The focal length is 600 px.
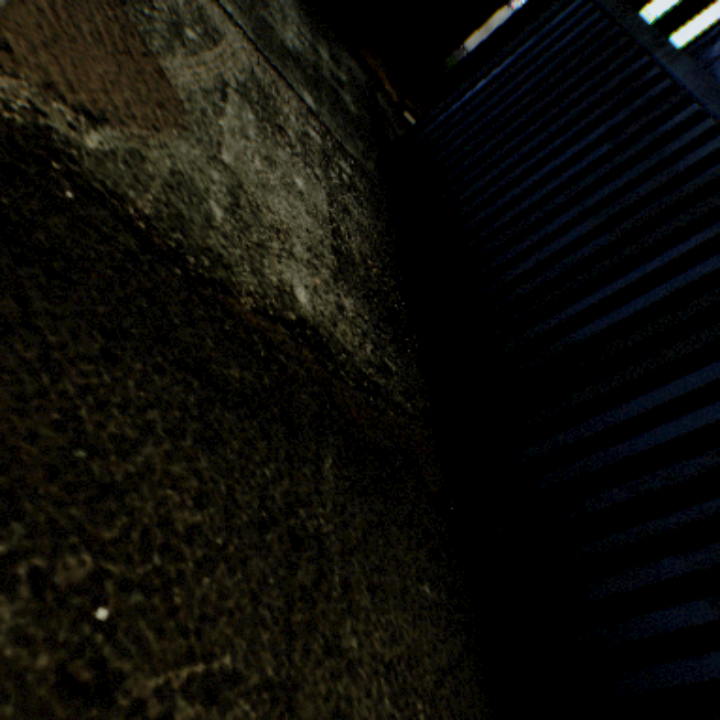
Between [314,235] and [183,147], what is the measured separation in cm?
146

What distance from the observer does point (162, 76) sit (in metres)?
4.57

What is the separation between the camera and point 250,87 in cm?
605

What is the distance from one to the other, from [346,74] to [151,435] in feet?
28.8

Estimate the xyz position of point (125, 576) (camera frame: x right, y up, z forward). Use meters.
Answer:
(-0.87, -0.79, 2.01)

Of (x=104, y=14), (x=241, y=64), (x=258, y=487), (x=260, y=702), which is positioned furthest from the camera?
(x=241, y=64)

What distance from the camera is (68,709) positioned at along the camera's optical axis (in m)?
1.59

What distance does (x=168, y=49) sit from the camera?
4.91 m

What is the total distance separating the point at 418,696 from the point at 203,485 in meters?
1.69

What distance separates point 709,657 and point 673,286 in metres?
2.75

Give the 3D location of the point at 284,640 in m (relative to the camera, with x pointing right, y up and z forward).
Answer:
(-0.34, -1.26, 2.50)

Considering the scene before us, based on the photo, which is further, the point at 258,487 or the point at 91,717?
the point at 258,487

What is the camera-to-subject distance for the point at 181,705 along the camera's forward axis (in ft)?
6.26

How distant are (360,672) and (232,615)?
86 cm

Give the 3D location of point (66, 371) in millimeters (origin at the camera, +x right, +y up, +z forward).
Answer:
(-1202, -50, 2326)

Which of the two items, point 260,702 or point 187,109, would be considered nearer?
point 260,702

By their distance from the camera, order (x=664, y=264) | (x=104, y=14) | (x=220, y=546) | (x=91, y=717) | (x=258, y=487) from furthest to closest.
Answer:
(x=664, y=264)
(x=104, y=14)
(x=258, y=487)
(x=220, y=546)
(x=91, y=717)

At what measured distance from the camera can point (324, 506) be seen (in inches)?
131

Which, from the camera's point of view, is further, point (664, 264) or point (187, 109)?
point (664, 264)

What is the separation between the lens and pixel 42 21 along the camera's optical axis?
3.62 meters

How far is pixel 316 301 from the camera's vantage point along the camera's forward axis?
472cm

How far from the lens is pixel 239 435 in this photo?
304 centimetres

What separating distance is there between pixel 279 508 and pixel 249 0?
22.0 feet
